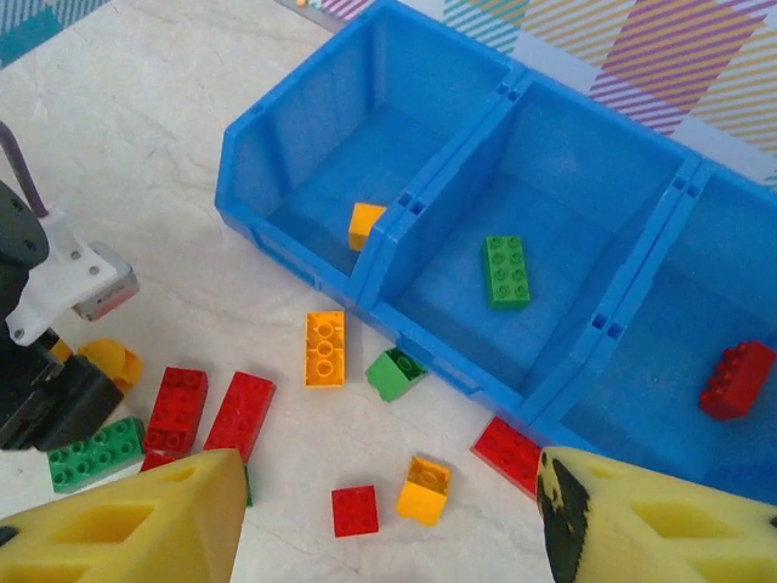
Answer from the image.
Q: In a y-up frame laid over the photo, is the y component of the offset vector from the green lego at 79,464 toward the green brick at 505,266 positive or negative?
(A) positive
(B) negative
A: A
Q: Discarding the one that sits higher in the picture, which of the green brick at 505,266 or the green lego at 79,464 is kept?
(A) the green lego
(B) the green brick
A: A
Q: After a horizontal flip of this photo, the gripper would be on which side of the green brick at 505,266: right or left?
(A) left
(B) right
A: B
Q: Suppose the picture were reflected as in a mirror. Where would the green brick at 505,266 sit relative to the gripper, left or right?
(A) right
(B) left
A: B
